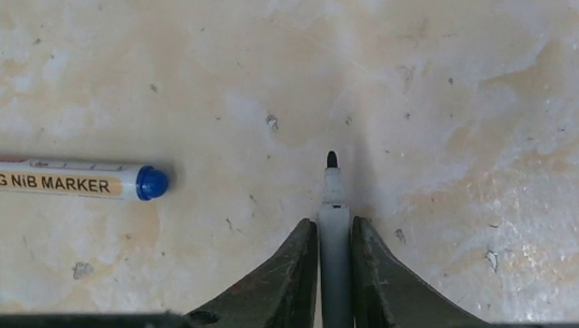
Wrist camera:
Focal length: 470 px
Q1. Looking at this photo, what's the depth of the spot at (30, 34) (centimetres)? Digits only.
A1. 18

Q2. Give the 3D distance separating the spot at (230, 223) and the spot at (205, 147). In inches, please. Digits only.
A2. 1

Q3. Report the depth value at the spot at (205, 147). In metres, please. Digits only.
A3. 0.16

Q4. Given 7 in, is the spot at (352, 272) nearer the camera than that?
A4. Yep

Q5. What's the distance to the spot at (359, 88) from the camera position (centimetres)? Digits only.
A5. 15

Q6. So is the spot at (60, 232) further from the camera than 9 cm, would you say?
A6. Yep

